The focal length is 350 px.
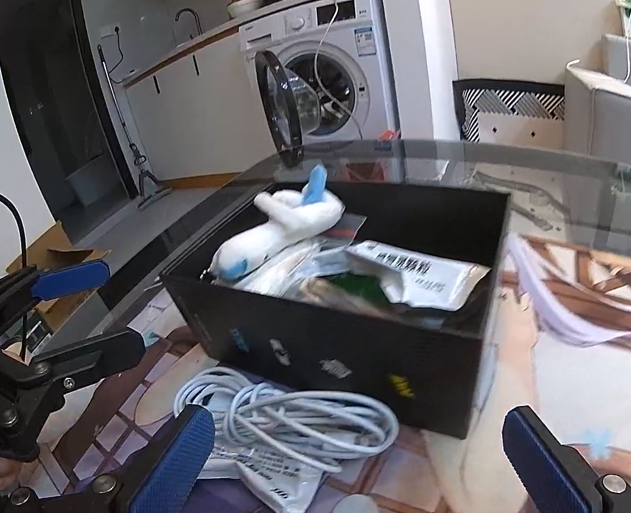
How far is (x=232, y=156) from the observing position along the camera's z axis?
6.129 ft

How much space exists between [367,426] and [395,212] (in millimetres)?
142

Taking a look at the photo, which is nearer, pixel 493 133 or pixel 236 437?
pixel 236 437

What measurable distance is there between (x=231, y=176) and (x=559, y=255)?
1920mm

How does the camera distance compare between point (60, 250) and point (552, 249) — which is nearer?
point (552, 249)

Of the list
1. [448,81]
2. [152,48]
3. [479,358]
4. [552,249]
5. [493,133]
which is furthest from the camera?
[152,48]

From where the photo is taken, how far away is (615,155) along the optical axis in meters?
0.66

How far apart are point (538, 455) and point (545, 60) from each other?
172.7 centimetres

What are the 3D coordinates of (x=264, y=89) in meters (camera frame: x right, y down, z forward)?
(-0.222, -0.693, 1.325)

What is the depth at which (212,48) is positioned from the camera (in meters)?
1.48

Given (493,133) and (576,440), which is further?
(493,133)

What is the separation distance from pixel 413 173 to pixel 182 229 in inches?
13.00

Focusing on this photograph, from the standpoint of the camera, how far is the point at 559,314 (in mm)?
185

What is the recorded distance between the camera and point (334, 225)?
0.23 m

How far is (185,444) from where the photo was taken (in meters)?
0.08

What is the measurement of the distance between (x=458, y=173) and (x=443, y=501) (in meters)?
0.45

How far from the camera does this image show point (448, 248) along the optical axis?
0.22m

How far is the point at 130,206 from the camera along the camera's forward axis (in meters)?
2.20

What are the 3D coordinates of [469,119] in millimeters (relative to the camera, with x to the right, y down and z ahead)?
(714, -695, 1507)

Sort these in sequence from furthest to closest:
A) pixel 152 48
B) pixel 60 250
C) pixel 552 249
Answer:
1. pixel 152 48
2. pixel 60 250
3. pixel 552 249

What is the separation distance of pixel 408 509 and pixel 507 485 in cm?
4.7

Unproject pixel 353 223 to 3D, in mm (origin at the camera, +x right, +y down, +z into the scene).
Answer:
(25, -22, 231)

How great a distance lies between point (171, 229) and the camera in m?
0.48
